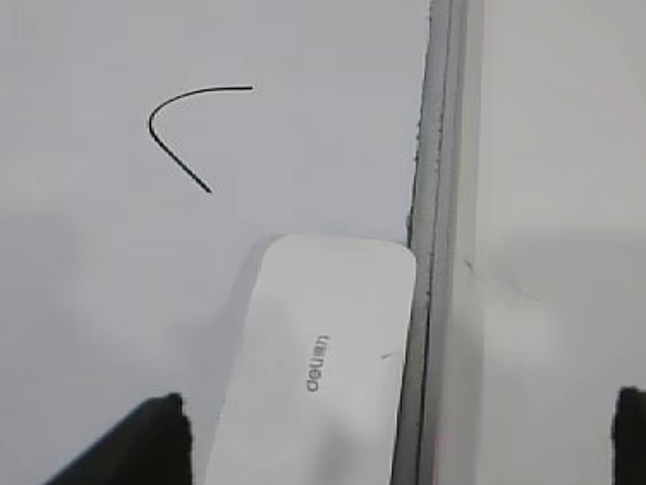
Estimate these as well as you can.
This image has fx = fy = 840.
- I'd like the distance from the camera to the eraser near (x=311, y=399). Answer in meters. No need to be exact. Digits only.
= 0.29
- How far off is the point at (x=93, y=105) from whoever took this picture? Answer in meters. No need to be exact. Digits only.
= 0.44
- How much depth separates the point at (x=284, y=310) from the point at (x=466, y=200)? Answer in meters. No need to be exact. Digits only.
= 0.08
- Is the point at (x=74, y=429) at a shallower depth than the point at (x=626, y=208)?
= yes
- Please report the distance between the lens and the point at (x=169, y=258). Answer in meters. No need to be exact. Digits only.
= 0.38
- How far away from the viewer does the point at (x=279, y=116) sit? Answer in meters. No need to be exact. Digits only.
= 0.43
